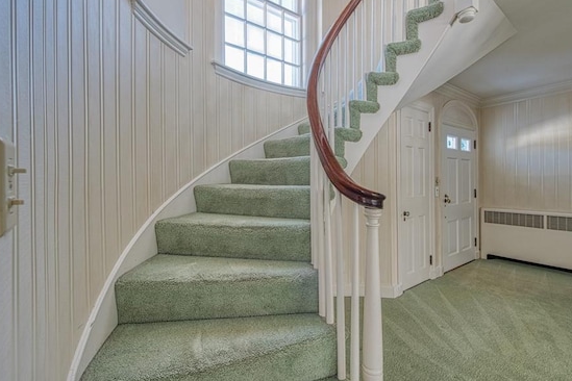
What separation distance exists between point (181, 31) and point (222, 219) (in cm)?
135

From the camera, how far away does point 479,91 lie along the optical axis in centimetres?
372

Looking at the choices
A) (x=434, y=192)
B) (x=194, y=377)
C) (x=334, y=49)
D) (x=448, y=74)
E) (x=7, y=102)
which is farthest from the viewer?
(x=434, y=192)

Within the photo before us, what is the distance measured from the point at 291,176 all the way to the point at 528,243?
3595mm

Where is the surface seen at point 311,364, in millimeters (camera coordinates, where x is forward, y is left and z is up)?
(1209, -105, -714)

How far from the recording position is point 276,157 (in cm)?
271

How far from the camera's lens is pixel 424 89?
2.47 meters

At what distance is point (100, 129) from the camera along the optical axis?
1172mm

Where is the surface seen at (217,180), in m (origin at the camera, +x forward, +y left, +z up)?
(2.40, 0.57, 0.09)

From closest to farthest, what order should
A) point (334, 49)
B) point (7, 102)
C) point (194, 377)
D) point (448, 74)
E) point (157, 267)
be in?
point (7, 102)
point (194, 377)
point (157, 267)
point (334, 49)
point (448, 74)

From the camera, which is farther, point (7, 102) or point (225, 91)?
point (225, 91)

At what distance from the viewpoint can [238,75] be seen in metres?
2.62

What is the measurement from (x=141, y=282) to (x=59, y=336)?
456 millimetres

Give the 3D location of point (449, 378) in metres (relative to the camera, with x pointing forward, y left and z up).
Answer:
(1.69, -0.96, -1.09)

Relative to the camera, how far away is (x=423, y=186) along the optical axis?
3178 millimetres

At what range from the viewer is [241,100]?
8.77 feet

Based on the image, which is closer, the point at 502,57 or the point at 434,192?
the point at 502,57

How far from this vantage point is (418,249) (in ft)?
10.3

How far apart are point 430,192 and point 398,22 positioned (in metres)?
1.90

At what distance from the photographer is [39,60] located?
74 cm

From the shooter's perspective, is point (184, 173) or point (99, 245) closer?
point (99, 245)

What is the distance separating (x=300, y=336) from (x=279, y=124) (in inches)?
87.7

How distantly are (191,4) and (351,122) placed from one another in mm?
1514
